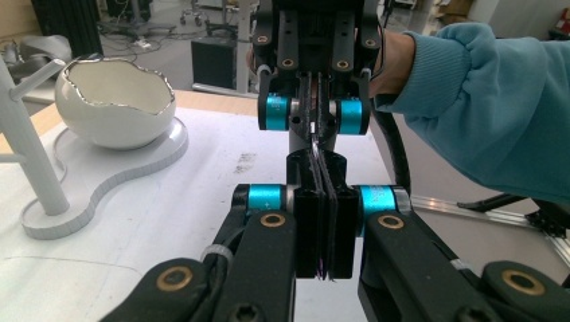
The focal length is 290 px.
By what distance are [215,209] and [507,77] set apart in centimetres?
30.7

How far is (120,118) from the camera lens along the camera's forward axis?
32.8 cm

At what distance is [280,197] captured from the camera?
86 millimetres

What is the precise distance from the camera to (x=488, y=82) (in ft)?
0.775

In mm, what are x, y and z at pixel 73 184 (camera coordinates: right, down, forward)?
(-235, 27, 322)

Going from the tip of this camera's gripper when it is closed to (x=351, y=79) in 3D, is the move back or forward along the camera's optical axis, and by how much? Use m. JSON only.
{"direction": "forward", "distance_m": 0.039}

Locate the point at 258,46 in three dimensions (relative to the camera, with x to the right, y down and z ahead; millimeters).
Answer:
(-14, -64, 163)

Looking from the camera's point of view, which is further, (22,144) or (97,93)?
(97,93)

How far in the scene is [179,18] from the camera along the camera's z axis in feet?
12.897

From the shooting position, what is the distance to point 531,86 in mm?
232

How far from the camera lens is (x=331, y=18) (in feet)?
0.574

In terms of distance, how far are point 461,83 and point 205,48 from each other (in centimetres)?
220.7

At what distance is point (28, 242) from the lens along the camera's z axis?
27.0 cm

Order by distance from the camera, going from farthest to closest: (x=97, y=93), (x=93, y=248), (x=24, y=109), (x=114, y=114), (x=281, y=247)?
(x=97, y=93)
(x=114, y=114)
(x=93, y=248)
(x=24, y=109)
(x=281, y=247)

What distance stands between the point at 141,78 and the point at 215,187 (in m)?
0.197

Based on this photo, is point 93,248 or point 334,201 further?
point 93,248

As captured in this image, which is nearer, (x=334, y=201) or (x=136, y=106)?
(x=334, y=201)

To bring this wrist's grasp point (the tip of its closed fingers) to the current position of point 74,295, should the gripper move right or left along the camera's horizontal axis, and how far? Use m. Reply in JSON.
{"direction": "left", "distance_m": 0.181}

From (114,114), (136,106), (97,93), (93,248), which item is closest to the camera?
(93,248)

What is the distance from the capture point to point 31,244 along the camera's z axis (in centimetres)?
26.7

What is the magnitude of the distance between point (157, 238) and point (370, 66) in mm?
254

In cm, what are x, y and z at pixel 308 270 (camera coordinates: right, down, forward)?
(0.7, 3.1, 8.1)

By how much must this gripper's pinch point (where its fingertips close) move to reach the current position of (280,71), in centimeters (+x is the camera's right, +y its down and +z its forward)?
(-1.2, -5.3, 3.9)

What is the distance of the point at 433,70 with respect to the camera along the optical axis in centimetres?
23.7

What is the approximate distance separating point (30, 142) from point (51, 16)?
284.2 centimetres

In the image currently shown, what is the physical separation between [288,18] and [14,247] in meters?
0.311

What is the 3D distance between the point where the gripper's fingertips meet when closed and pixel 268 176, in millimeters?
293
